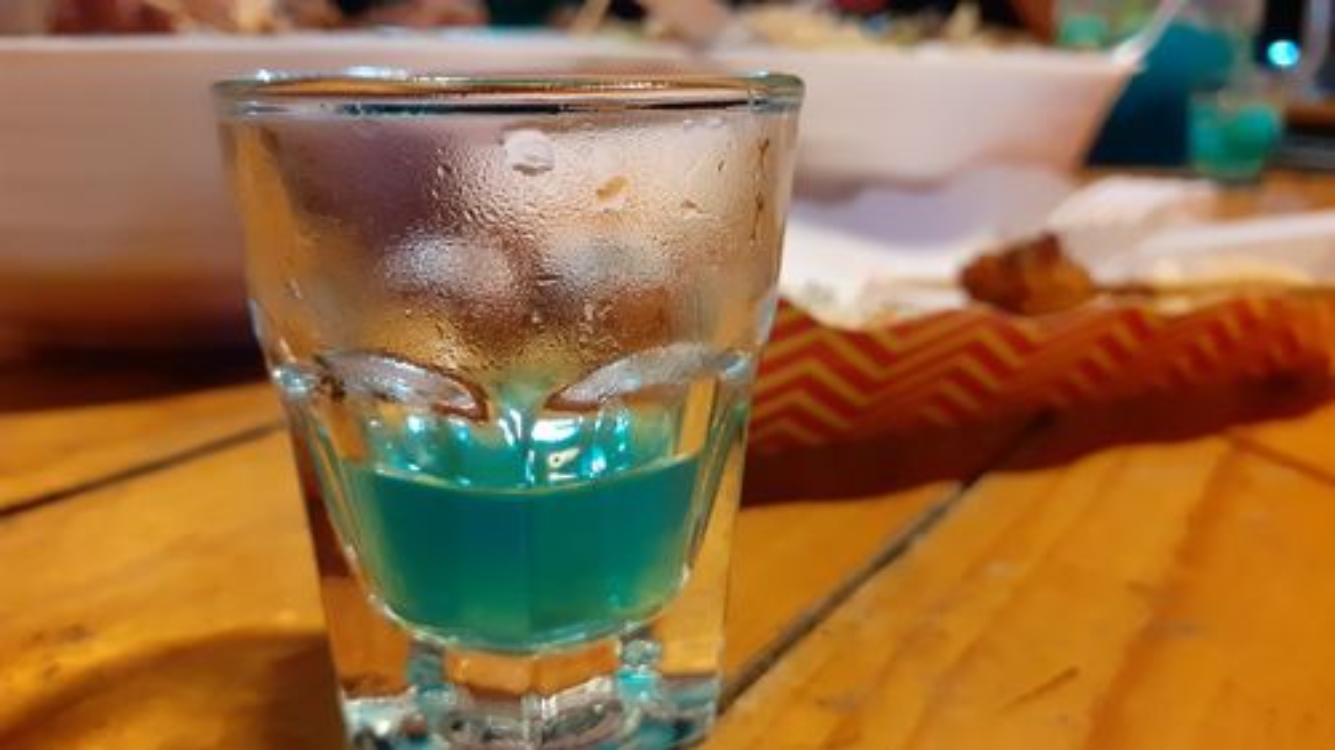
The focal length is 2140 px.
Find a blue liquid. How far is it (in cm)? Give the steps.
Pixel: (519, 513)
Opposite edges: (332, 513), (700, 519)
Apparent size = sqrt((700 - 332)^2 + (519 - 513)^2) = 368 px
True size: about 3.3 cm
Distance = focal length * true size / apparent size = 2140 * 3.3 / 368 = 19.2 cm
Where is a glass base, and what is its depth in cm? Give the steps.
Pixel: (535, 705)
Opposite edges: (345, 711), (716, 700)
Apparent size = sqrt((716 - 345)^2 + (711 - 700)^2) = 371 px
True size: about 3.3 cm
Distance = focal length * true size / apparent size = 2140 * 3.3 / 371 = 19.0 cm
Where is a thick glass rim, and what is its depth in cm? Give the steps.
Pixel: (497, 92)
Opposite edges: (214, 92), (802, 92)
Apparent size = 802 - 214 = 588 px
True size: about 4.9 cm
Distance = focal length * true size / apparent size = 2140 * 4.9 / 588 = 17.8 cm
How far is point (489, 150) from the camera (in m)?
0.18
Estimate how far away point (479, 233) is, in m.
0.18
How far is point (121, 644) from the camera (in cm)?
21.2
